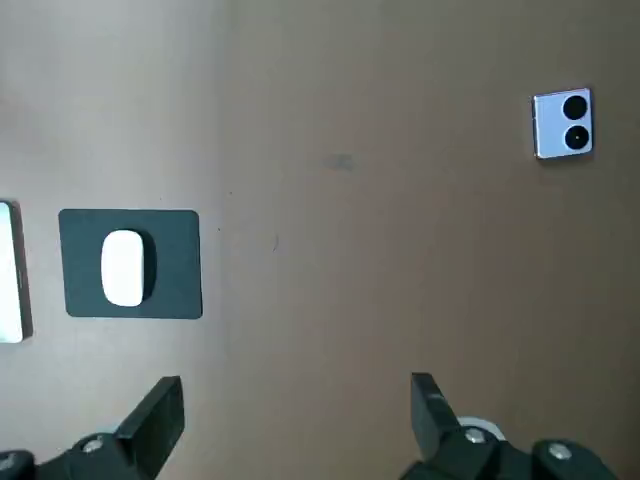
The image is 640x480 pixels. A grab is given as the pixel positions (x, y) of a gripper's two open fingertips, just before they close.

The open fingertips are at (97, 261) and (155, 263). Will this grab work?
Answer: Yes

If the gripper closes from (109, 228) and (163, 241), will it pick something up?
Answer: No

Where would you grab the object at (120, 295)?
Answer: [[98, 266], [154, 267]]

